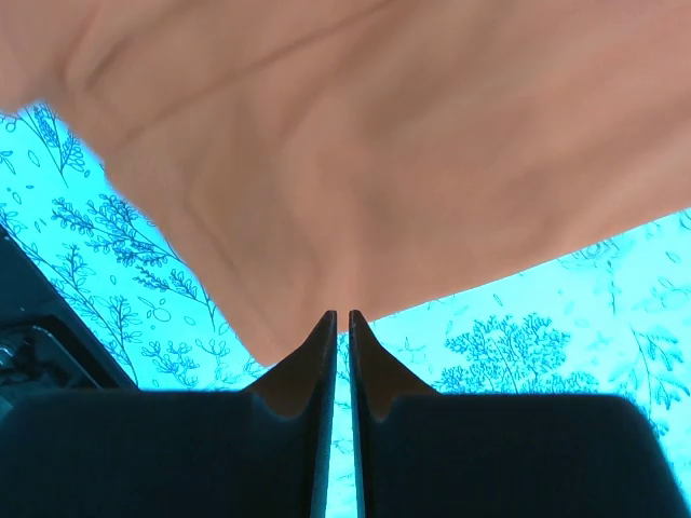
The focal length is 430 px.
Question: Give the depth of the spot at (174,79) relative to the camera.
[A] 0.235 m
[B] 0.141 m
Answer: B

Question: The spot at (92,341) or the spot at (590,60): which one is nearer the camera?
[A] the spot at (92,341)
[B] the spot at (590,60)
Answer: B

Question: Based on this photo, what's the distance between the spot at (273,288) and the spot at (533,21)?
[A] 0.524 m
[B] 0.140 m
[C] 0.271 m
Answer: B

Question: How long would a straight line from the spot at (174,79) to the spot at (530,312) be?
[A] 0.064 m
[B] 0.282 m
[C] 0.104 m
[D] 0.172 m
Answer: D

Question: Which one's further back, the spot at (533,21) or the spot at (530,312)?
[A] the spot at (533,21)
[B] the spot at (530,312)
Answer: B

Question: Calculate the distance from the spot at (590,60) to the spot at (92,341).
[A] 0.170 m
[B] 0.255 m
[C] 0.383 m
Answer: B

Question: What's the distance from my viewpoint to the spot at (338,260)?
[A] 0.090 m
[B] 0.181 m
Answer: B

